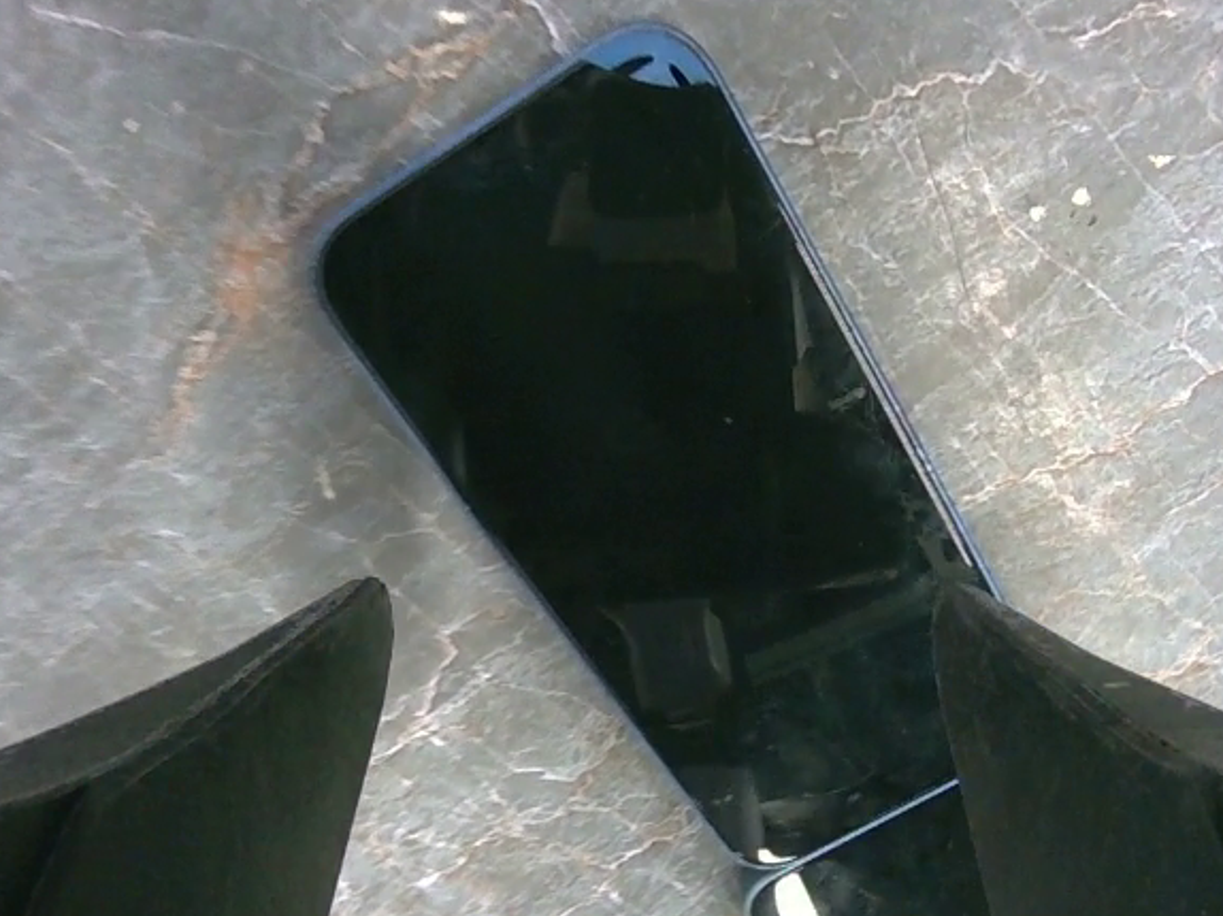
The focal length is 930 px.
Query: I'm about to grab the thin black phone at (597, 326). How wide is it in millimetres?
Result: Somewhere near 72 mm.
